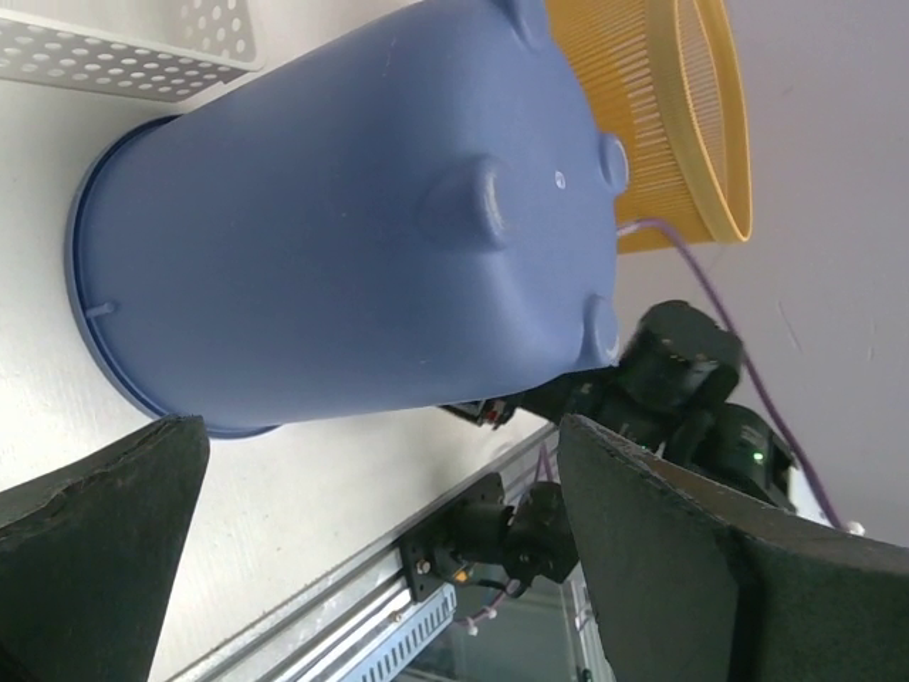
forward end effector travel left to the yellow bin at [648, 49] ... 36.0 cm.
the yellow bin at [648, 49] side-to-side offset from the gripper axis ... Right 18.6 cm.
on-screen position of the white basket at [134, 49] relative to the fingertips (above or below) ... Above.
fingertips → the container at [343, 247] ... 14.1 cm.
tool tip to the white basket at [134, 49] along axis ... 27.7 cm.
